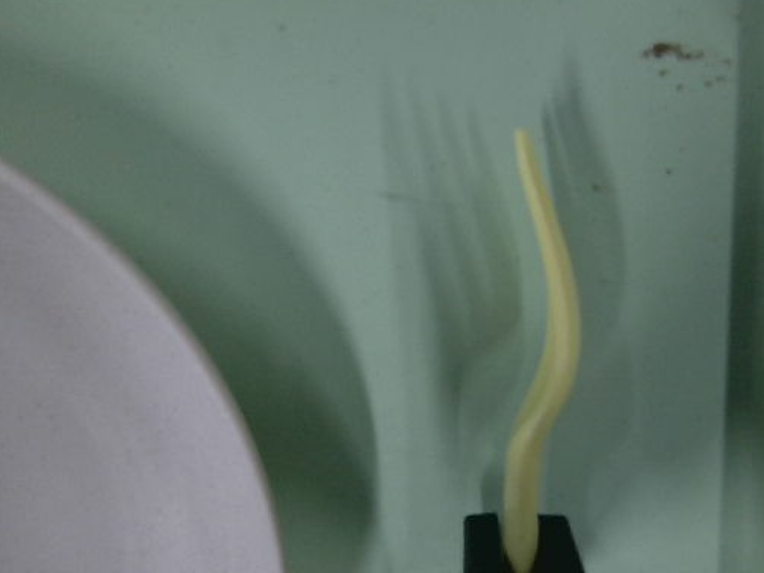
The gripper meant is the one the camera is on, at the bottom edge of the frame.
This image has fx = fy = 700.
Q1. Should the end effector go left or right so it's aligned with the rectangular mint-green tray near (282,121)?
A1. left

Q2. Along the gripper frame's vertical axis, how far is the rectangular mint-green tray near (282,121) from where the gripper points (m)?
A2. up by 0.097 m

